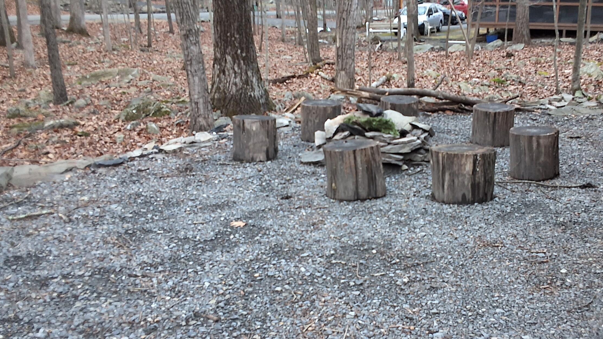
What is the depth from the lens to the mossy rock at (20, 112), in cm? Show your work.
Opposite edges: (6, 113), (38, 111)
Physical size parallel to the image plane ≈ 41.5 cm
Apparent size = sqrt((38 - 6)^2 + (113 - 111)^2) = 32 px
Focal length ≈ 660 px
Depth = focal length * physical size / apparent size = 660 * 41.5 / 32 = 855.9 cm
